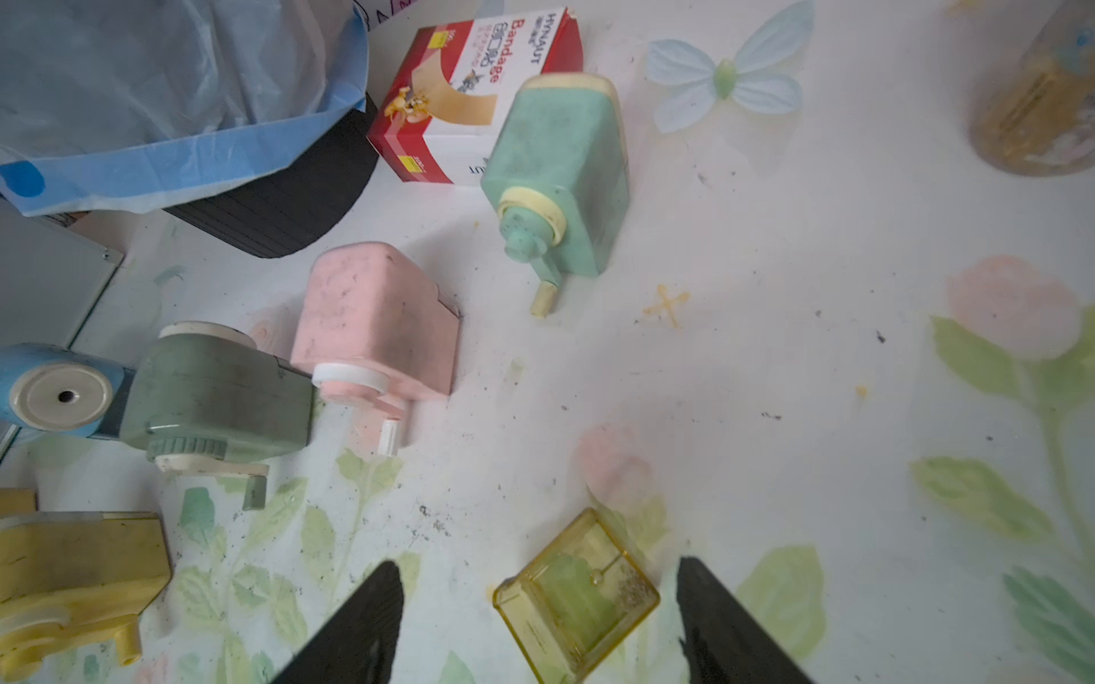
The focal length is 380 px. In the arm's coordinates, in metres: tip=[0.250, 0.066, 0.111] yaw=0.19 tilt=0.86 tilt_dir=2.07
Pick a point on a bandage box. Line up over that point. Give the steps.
Bandage box: pixel (469, 62)
Where the gripper would land: (608, 541)
Gap right in the image ≈ -0.075 m
Gap up in the image ≈ 0.284 m
Image right, in the arm's axes = (cos(yaw), sin(yaw)) = (cos(0.19), sin(0.19)) = (0.982, 0.189)
Image up, in the arm's axes = (-sin(yaw), cos(yaw)) = (-0.189, 0.982)
Move = gap right × image right + gap up × image up = -0.075 × (0.982, 0.189) + 0.284 × (-0.189, 0.982) = (-0.127, 0.265) m
Target = tip + move = (0.250, 0.066) + (-0.127, 0.265) = (0.123, 0.331) m
Distance to move = √((-0.127)² + 0.265²) = 0.294 m
Lined up already (within 0.02 m)? 0.294 ≥ 0.02, so no
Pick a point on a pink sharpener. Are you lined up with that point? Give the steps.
Pink sharpener: pixel (378, 329)
Where the gripper would land: (608, 541)
Gap right in the image ≈ -0.093 m
Gap up in the image ≈ 0.088 m
Image right, in the arm's axes = (cos(yaw), sin(yaw)) = (cos(0.19), sin(0.19)) = (0.982, 0.189)
Image up, in the arm's axes = (-sin(yaw), cos(yaw)) = (-0.189, 0.982)
Move = gap right × image right + gap up × image up = -0.093 × (0.982, 0.189) + 0.088 × (-0.189, 0.982) = (-0.108, 0.069) m
Target = tip + move = (0.250, 0.066) + (-0.108, 0.069) = (0.142, 0.135) m
Distance to move = √((-0.108)² + 0.069²) = 0.128 m
Lined up (within 0.02 m)? 0.128 ≥ 0.02, so no
